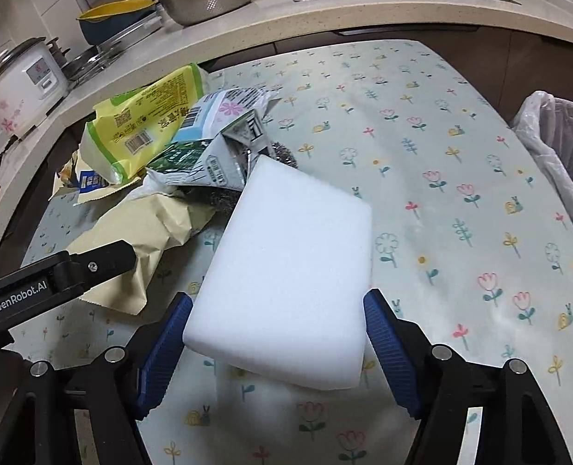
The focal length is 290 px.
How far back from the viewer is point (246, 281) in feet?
0.34

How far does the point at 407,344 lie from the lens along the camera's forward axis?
8.1 centimetres

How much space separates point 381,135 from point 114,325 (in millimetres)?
298

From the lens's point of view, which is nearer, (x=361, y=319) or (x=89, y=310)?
(x=361, y=319)

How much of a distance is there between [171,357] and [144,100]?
0.29 metres

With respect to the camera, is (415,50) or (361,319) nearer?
(361,319)

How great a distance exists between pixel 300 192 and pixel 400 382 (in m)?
0.10

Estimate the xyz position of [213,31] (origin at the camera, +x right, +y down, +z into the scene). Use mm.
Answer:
(-132, -367, 418)

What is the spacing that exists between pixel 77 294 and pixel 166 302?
0.340 ft

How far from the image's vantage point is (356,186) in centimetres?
22.5

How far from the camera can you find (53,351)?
0.21m

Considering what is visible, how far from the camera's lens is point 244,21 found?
41.2 cm

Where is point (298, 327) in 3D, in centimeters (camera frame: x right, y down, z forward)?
(0.5, 3.5, 10.3)

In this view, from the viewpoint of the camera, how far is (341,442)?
0.13 metres

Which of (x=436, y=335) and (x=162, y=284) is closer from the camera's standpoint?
(x=436, y=335)

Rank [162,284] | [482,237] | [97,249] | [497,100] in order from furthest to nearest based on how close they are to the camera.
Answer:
[497,100], [162,284], [482,237], [97,249]

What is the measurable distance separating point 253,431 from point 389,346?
11.1 cm

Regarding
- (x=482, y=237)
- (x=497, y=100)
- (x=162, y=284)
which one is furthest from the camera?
(x=497, y=100)

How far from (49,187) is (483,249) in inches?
27.73

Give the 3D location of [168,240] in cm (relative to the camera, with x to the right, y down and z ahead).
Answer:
(-8.1, 0.6, 18.6)

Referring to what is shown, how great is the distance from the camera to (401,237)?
19.0 centimetres

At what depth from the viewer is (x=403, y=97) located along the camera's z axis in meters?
0.28

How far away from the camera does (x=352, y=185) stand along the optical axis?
22.6cm
